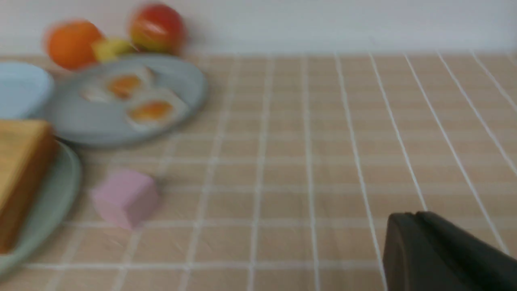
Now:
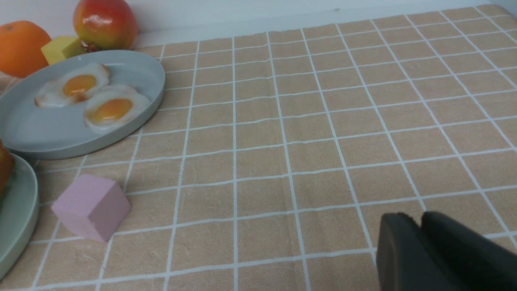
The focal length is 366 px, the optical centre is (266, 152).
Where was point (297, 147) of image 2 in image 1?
[320, 163]
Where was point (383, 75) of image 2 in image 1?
[410, 107]
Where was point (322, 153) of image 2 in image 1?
[344, 173]
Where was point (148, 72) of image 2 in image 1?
[188, 80]
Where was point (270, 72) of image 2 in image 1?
[302, 93]
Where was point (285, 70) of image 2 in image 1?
[316, 92]
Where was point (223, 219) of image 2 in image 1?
[244, 223]
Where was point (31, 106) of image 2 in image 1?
[79, 98]
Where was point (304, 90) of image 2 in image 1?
[332, 112]
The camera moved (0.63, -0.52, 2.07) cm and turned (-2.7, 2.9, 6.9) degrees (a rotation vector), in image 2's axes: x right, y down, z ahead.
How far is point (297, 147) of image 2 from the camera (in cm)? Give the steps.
Match in image 1: (320, 163)
Lens distortion: small
Without the rotation = (320, 163) rotated by (2.7, -2.9, -6.9) degrees = (301, 140)
Shift in y = 140 - 147 = -7 px, too small to triangulate
Depth ≈ 34.0 cm
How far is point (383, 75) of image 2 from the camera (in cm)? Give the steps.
Match in image 1: (410, 107)
Lens distortion: small
Without the rotation = (410, 107) rotated by (2.7, -2.9, -6.9) degrees = (383, 75)
Shift in x = 383 - 383 = 0 px, too small to triangulate
Depth ≈ 41.1 cm
